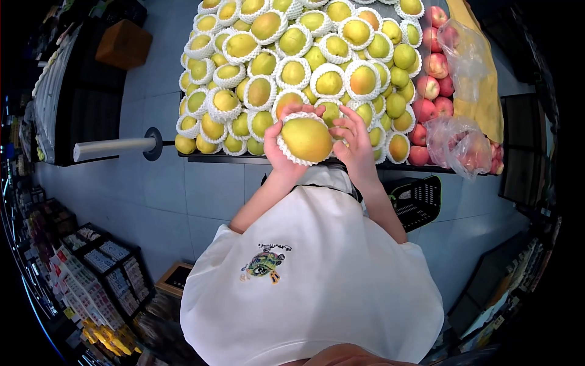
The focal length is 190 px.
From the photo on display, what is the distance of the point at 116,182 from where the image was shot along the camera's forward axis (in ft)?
5.30

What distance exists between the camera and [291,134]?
0.29m

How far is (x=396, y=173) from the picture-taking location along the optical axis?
4.481ft

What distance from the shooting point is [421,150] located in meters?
0.47

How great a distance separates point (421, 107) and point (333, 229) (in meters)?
0.46

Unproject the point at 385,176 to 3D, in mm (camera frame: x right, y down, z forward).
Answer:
(833, 38, 1370)

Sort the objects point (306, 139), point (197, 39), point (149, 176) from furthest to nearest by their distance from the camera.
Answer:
point (149, 176) > point (197, 39) > point (306, 139)

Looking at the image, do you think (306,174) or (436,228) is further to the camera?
(436,228)

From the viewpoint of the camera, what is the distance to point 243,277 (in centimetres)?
23.5

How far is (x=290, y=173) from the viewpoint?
0.35 meters

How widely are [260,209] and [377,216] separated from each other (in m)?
0.25

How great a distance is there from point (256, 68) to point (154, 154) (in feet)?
1.42

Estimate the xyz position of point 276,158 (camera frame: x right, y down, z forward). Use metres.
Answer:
(-0.011, -0.024, 0.331)

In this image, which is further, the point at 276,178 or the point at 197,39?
the point at 197,39

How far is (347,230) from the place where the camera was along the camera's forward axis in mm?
317

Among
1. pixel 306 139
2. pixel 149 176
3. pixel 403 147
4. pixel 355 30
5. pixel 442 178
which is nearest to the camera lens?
pixel 306 139

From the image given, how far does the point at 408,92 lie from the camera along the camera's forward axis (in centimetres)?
42.7

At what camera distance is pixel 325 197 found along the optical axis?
0.39 m

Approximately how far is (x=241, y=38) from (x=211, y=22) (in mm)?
177

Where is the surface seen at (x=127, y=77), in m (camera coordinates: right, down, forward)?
(-1.863, -1.137, 1.431)

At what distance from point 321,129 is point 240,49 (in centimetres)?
28.6

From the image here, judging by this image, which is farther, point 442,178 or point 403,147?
point 442,178

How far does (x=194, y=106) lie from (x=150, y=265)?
2397 millimetres
